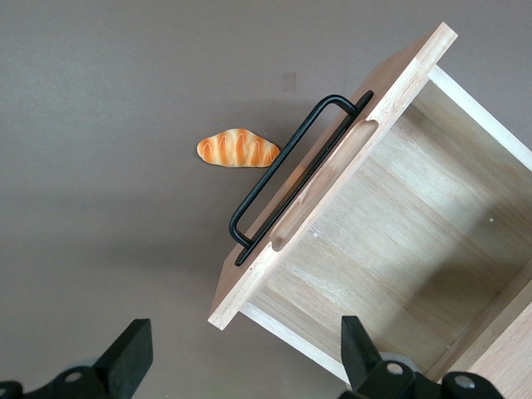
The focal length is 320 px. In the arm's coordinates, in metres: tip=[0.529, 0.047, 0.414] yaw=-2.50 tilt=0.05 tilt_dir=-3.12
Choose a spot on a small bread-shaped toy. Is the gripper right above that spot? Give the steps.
Small bread-shaped toy: at (235, 147)
Where the gripper would land: (250, 189)
Gap right in the image ≈ -0.023 m
Gap up in the image ≈ 0.072 m
Image right, in the arm's axes = (cos(yaw), sin(yaw)) = (cos(-2.50), sin(-2.50)) = (-0.801, -0.598)
Image up, in the arm's axes = (-sin(yaw), cos(yaw)) = (0.598, -0.801)
Move = gap right × image right + gap up × image up = -0.023 × (-0.801, -0.598) + 0.072 × (0.598, -0.801) = (0.061, -0.044) m
Target = tip + move = (0.529, 0.047) + (0.061, -0.044) = (0.590, 0.003) m
Distance to move = √(0.061² + (-0.044)²) = 0.075 m
Lined up (within 0.02 m)? 0.075 ≥ 0.02, so no
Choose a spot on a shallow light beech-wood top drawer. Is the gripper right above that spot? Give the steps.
Shallow light beech-wood top drawer: at (405, 236)
Where the gripper would land: (250, 189)
Gap right in the image ≈ 0.180 m
Gap up in the image ≈ -0.027 m
Image right, in the arm's axes = (cos(yaw), sin(yaw)) = (cos(-2.50), sin(-2.50)) = (-0.801, -0.598)
Image up, in the arm's axes = (-sin(yaw), cos(yaw)) = (0.598, -0.801)
Move = gap right × image right + gap up × image up = 0.180 × (-0.801, -0.598) + (-0.027) × (0.598, -0.801) = (-0.160, -0.086) m
Target = tip + move = (0.529, 0.047) + (-0.160, -0.086) = (0.369, -0.039) m
Distance to move = √((-0.160)² + (-0.086)²) = 0.182 m
Lined up (within 0.02 m)? 0.182 ≥ 0.02, so no
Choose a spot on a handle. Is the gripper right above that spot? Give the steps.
Handle: at (353, 111)
Where the gripper would land: (250, 189)
Gap right in the image ≈ 0.096 m
Gap up in the image ≈ 0.108 m
Image right, in the arm's axes = (cos(yaw), sin(yaw)) = (cos(-2.50), sin(-2.50)) = (-0.801, -0.598)
Image up, in the arm's axes = (-sin(yaw), cos(yaw)) = (0.598, -0.801)
Move = gap right × image right + gap up × image up = 0.096 × (-0.801, -0.598) + 0.108 × (0.598, -0.801) = (-0.012, -0.144) m
Target = tip + move = (0.529, 0.047) + (-0.012, -0.144) = (0.517, -0.097) m
Distance to move = √((-0.012)² + (-0.144)²) = 0.144 m
Lined up (within 0.02 m)? 0.144 ≥ 0.02, so no
